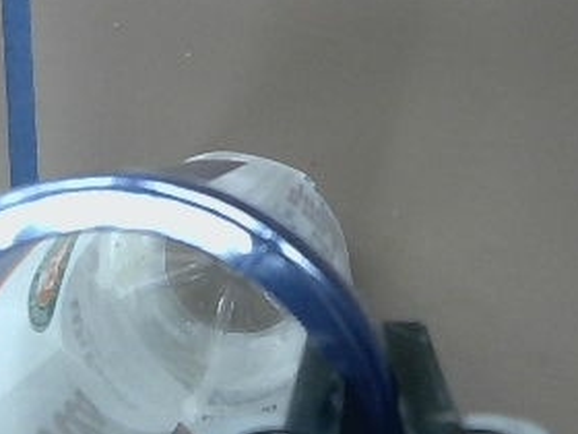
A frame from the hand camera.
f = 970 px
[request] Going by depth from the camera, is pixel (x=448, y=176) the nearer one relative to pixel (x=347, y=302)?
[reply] No.
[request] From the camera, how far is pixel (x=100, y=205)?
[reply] 0.143 m.
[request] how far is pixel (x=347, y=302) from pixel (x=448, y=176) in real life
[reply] 0.223 m.
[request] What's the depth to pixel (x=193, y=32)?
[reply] 0.344 m.
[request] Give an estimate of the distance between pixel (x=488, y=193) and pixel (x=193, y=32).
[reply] 0.123 m.
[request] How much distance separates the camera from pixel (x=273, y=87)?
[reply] 0.348 m.
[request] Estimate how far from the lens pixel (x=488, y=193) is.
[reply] 0.357 m.
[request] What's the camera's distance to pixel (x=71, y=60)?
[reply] 0.343 m.
